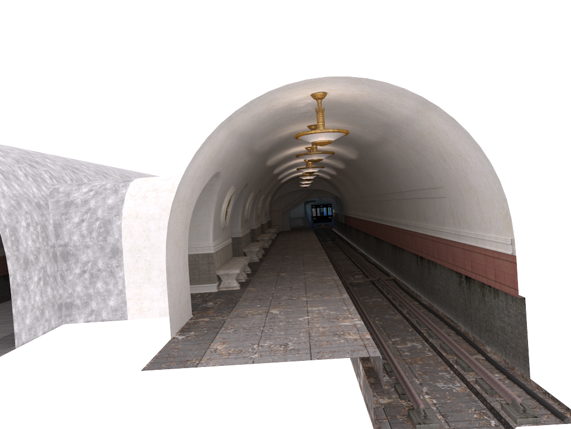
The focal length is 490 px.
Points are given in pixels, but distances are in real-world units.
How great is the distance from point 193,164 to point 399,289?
33.5 feet

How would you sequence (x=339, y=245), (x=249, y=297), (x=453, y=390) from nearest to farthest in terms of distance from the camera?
(x=453, y=390) → (x=249, y=297) → (x=339, y=245)

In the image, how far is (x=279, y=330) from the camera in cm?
806

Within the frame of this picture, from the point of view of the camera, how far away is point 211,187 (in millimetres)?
11773

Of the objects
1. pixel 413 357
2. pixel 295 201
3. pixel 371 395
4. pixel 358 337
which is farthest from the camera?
pixel 295 201

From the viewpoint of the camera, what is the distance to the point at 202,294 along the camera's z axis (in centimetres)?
1203

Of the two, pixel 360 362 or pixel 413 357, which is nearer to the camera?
pixel 360 362

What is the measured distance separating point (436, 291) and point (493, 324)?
3.83 m

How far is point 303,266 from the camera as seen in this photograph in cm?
1598

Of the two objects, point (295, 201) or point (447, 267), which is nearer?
point (447, 267)

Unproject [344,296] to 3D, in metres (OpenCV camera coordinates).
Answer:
(1.26, 1.74, 10.48)

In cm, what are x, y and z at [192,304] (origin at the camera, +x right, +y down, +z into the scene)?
(-206, 197, 1089)

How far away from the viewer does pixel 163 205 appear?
9827mm

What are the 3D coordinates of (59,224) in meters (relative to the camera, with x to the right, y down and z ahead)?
(-4.47, 0.20, 9.79)

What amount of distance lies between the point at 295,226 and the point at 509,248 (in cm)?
3729

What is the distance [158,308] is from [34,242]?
2.55m

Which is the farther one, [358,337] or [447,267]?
[447,267]

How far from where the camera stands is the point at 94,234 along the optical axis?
972 cm

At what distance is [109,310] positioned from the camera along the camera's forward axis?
9.71 m

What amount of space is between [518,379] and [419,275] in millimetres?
7082

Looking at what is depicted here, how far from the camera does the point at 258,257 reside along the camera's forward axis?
64.5 feet

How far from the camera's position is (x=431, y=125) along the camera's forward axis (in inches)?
351

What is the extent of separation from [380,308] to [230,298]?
5118 millimetres
